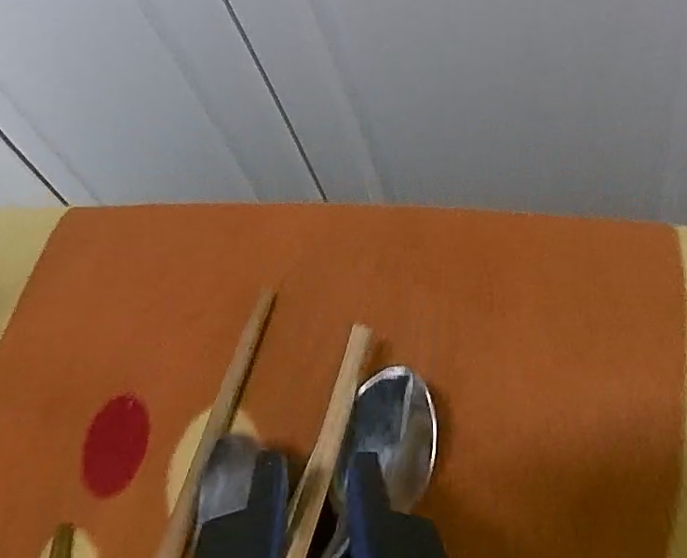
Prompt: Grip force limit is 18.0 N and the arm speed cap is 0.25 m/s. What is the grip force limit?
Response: The grip force limit is 18.0 N.

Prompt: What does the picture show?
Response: A dark two-fingered gripper is over an orange surface with wooden sticks and shiny metal spoon-like utensils, with a pale panelled surface behind.

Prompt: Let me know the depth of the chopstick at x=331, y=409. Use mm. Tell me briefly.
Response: Somewhere near 147 mm.

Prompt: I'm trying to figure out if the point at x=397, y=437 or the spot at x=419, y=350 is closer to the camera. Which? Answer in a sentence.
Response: The closer one is the point at x=397, y=437.

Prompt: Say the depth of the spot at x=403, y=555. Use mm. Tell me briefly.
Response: Estimated at 87 mm.

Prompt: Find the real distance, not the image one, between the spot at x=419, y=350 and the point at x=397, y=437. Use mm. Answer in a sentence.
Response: My estimate is 35 mm.

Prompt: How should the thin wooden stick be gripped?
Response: Gently, across its narrow width.

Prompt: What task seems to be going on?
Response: The gripper seems to be reaching for or handling one of the utensils.

